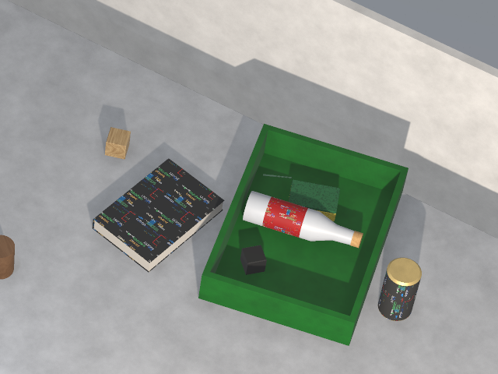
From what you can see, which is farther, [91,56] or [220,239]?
[91,56]

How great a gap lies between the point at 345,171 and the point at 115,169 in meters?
0.456

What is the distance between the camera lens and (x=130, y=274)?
14.243 ft

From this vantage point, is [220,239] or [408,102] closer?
[220,239]

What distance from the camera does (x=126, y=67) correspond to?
4668 mm

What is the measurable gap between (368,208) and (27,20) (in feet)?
2.708

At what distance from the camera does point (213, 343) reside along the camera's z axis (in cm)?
426.2

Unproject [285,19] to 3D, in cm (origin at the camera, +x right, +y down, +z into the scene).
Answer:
(7.4, -34.1, 464.7)

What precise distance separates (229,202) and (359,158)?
27.1 cm

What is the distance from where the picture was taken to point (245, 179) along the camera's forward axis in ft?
14.500

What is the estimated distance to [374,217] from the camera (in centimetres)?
448.7

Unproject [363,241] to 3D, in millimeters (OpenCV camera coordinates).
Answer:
(224, 106, 4448)

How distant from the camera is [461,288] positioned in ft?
14.449

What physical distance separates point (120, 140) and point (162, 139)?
105 mm

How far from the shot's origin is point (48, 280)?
4313mm

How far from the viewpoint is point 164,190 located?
4.438 metres
